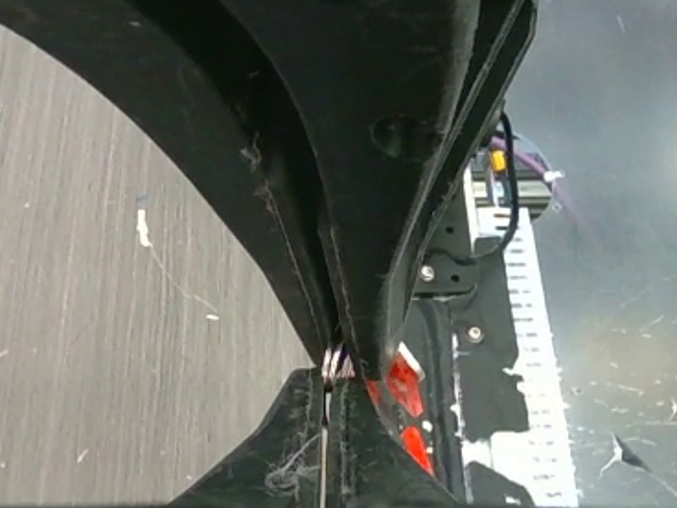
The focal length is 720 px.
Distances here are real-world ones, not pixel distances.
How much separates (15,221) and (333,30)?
1.723 feet

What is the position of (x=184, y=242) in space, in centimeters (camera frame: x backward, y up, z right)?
(-52.5, 0.8, -11.2)

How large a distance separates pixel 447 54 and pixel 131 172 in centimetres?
52.0

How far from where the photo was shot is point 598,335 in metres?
0.49

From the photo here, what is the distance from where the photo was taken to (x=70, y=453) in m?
0.45

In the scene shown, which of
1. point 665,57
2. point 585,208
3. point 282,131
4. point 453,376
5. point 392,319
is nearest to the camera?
point 282,131

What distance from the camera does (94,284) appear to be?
1.665ft

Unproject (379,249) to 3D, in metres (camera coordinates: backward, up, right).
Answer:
(-0.106, 0.001, 0.006)

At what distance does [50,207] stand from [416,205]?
0.50m

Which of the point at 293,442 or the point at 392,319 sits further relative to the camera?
the point at 392,319

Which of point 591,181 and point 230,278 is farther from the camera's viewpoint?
point 591,181

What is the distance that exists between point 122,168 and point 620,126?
0.39m

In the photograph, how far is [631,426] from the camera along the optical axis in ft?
1.52

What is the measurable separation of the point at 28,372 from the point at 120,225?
0.408 feet

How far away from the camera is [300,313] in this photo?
0.13 m

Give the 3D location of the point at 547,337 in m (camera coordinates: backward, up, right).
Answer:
(-0.493, -0.058, 0.143)

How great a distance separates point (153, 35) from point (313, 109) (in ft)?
0.06

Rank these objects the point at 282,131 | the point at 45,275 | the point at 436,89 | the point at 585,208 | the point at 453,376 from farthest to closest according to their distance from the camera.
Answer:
the point at 585,208
the point at 45,275
the point at 453,376
the point at 282,131
the point at 436,89

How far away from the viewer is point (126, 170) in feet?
1.82

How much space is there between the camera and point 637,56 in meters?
0.62

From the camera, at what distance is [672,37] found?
63.3 cm

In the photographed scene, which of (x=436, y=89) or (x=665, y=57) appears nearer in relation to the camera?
(x=436, y=89)

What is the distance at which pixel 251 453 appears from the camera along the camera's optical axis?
0.321ft
